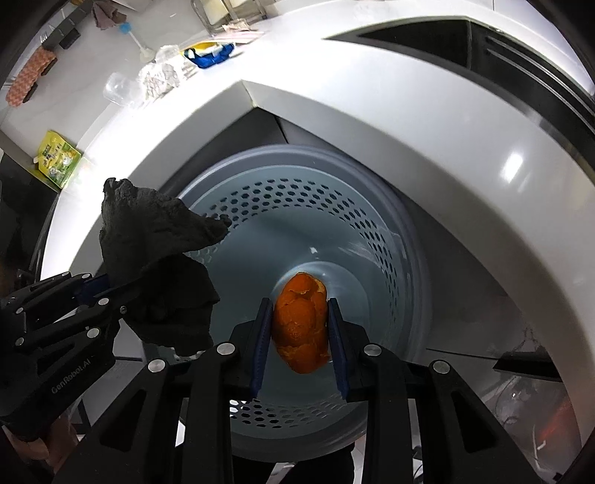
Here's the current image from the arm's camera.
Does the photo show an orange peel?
yes
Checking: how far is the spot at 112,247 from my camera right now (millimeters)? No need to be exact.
114
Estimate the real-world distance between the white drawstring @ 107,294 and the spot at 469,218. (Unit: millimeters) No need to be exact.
not in the image
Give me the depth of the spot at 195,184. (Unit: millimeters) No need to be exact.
195
